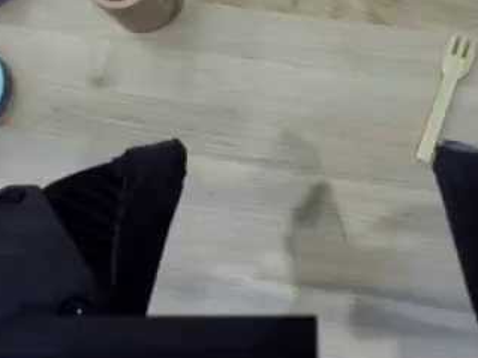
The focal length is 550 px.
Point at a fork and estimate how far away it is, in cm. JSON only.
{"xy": [459, 56], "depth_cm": 46.0}
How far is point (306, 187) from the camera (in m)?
0.45
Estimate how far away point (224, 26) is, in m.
0.49
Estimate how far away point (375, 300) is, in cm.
43.3
